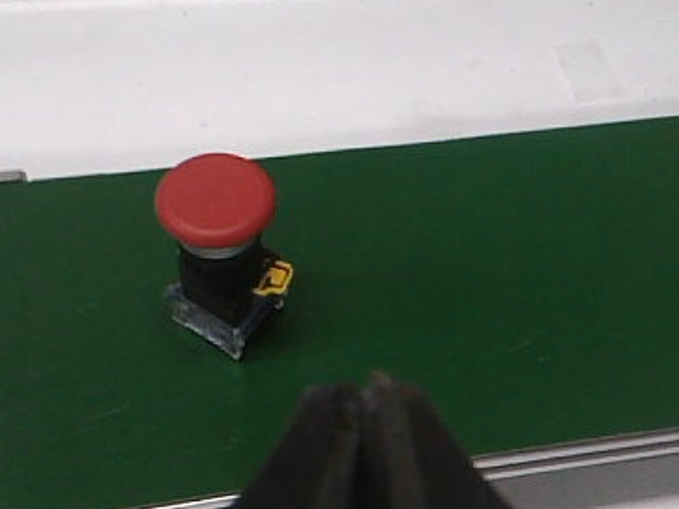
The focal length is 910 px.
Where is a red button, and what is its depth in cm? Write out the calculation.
Position in the image: (214, 201)
Edge pixels: (156, 201), (274, 201)
Span in pixels = 274 - 156 = 118 px
Real span ~ 3.8 cm
Depth = focal length * real span / span in pixels = 910 * 3.8 / 118 = 29.3 cm
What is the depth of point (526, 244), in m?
0.382
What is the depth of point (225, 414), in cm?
33.0
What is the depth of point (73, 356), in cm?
34.1
